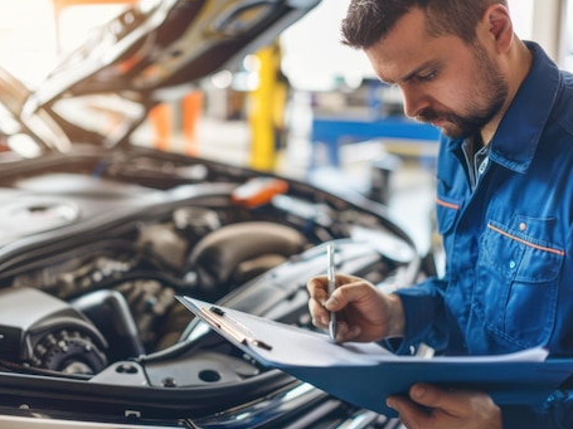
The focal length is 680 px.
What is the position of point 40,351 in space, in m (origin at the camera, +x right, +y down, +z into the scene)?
(-0.48, 0.27, 1.31)

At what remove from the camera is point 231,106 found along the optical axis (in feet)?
40.5

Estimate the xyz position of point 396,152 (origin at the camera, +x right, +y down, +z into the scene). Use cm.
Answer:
(138, -78, 872)

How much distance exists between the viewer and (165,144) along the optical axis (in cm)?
771

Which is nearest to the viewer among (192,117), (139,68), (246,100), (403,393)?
(403,393)

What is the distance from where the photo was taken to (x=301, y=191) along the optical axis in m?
2.52

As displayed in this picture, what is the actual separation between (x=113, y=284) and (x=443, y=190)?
92cm

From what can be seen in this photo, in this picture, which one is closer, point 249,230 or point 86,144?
point 249,230

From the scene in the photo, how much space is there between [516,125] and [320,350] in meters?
0.47

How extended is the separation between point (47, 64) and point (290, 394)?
63.0 inches

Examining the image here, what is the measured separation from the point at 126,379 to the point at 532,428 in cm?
69

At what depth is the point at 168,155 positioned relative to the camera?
273 cm

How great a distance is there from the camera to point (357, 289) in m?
1.20

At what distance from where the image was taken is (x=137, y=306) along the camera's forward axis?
5.91 feet

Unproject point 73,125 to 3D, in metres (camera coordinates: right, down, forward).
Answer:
(-0.86, -0.36, 2.71)

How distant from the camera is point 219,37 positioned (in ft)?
7.57

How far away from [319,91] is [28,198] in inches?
273

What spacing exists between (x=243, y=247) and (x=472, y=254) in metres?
0.88

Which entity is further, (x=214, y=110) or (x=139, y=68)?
(x=214, y=110)

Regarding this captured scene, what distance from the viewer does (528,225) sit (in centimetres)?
108

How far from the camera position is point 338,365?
832 mm

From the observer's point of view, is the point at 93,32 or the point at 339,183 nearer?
the point at 93,32

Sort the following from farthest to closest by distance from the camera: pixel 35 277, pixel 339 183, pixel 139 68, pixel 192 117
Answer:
pixel 192 117
pixel 339 183
pixel 139 68
pixel 35 277
